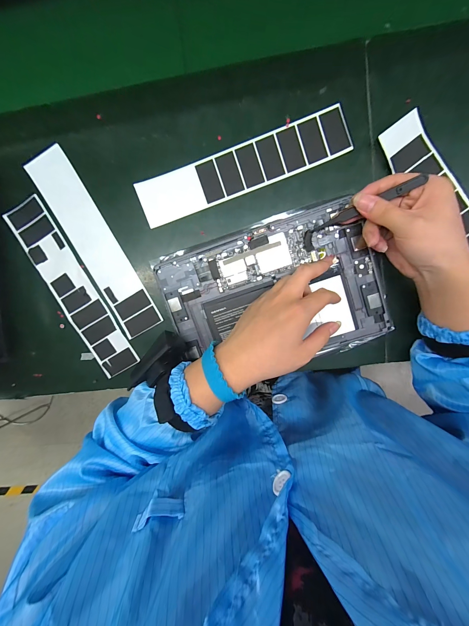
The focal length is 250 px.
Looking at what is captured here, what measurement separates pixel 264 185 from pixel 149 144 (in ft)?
0.519

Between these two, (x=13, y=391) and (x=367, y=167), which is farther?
(x=13, y=391)

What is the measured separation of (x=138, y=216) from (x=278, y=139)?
0.201 m

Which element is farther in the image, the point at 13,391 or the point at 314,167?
the point at 13,391

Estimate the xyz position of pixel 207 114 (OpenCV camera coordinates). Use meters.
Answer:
(-0.034, -0.246, 0.310)

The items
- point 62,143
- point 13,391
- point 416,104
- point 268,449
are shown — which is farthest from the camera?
point 13,391

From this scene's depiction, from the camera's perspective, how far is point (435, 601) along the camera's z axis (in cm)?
13.7

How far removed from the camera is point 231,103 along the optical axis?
304 millimetres

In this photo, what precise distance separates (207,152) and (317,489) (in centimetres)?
37.9

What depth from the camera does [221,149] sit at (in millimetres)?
317

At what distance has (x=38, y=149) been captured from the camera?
1.084 ft

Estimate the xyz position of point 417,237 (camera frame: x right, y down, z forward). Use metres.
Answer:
(0.169, -0.070, 0.231)

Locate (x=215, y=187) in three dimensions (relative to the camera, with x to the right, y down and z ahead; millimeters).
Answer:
(-24, -161, 321)

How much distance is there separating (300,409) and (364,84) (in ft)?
1.292

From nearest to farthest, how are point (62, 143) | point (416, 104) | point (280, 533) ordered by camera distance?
point (280, 533) < point (416, 104) < point (62, 143)

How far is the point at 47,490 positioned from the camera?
0.261 meters

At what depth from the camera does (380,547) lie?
0.162 m

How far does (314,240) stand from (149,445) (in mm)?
295

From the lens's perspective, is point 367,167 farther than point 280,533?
Yes

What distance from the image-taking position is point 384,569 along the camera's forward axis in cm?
15.3

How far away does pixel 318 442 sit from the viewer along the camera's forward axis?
9.18 inches

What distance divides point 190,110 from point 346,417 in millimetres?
402

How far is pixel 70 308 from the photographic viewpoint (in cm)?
35.7
